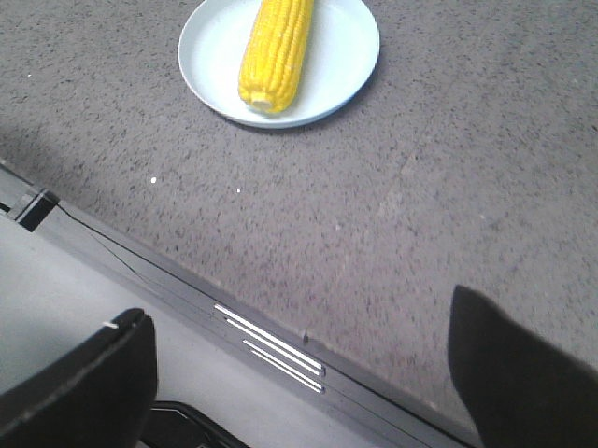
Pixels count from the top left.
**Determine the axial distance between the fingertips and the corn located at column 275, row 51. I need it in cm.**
30.8 cm forward.

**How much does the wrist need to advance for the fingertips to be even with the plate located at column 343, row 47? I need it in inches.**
14.6 in along the approach axis.

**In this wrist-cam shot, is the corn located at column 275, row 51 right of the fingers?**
No

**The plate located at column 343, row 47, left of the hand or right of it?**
Confirmed: right.

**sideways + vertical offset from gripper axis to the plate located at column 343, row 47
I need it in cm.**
It's 3.9 cm right and 6.5 cm up in the gripper's frame.

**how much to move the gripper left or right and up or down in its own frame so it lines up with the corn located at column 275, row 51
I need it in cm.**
Aligning the claw with the corn located at column 275, row 51 in the end effector's frame takes 2.3 cm left and 6.2 cm up.

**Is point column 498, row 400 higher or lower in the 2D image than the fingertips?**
Point column 498, row 400 is lower in the 2D image.

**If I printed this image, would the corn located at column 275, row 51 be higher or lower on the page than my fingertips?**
The corn located at column 275, row 51 is higher in the image.

